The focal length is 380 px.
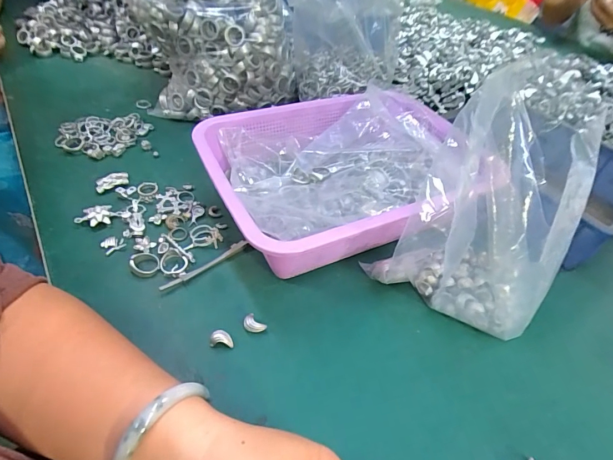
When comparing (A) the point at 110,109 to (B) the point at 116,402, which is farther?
(A) the point at 110,109

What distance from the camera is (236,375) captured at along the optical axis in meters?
0.307

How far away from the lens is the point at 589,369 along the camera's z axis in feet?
1.089

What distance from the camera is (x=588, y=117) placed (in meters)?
0.571

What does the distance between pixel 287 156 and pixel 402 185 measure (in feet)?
0.469

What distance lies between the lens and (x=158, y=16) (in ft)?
1.557

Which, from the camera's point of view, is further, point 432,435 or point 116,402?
point 432,435

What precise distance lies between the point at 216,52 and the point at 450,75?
1.470 feet

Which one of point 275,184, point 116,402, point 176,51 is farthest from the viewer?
point 176,51

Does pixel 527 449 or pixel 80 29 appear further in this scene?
pixel 80 29

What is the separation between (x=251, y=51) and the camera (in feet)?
1.604

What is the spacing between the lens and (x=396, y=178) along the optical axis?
1.416 ft

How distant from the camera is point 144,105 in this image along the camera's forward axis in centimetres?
57.8

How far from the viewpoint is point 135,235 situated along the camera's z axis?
39.3cm

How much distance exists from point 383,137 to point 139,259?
301mm

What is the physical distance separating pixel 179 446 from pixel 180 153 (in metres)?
0.390

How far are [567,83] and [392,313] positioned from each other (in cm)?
51.8

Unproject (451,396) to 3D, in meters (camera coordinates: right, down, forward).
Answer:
(0.120, 0.138, 0.311)

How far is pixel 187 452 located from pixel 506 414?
0.811ft

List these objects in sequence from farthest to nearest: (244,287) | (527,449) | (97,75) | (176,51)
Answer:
(97,75), (176,51), (244,287), (527,449)

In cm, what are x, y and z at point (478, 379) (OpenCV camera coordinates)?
(14.7, 12.8, 32.3)

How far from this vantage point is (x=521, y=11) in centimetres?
177.1

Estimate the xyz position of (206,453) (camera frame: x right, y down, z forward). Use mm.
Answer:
(-52, 116, 197)
